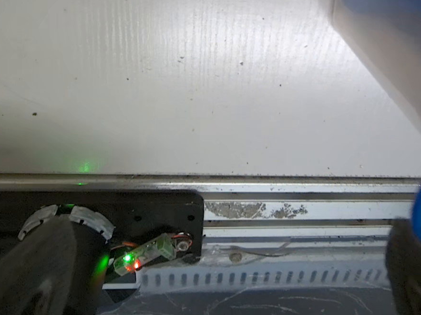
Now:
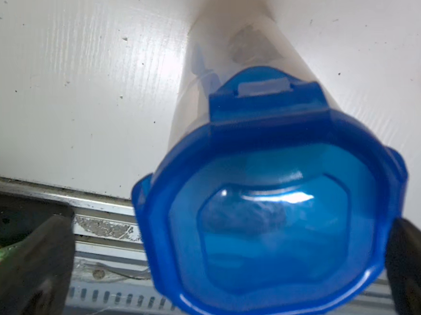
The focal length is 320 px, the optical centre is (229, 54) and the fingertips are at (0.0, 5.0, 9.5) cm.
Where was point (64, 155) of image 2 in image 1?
[185, 140]
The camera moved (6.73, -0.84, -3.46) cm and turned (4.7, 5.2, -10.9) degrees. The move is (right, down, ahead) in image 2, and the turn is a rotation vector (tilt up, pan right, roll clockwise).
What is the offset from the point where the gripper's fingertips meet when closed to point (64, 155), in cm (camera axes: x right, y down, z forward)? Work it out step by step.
Same point in image 1: (185, 140)
Lens distortion: small
Corrected for the turn = (185, 140) rotated by (-4.7, -5.2, 10.9) degrees = (135, 157)
Parallax in x = 135 - 64 = 71 px
Pixels from centre = 135 - 229 = -94 px
Depth = (focal length · move right - pixels from centre · move ahead) / parallax = (320 · 6.73 - (-94) · (-3.46)) / 71 = (2153.6 - 325.24) / 71 = 1828.36 / 71 = 25.8 cm
Right of the camera ≈ -13.3 cm
Down from the camera ≈ 7.7 cm
Offset = (right, down, depth) - fingertips = (-13.3, 7.7, 25.8) - (0.0, 5.0, 9.5) = (-13.3, 2.7, 16.3) cm
Is that point where the fingertips would close? no
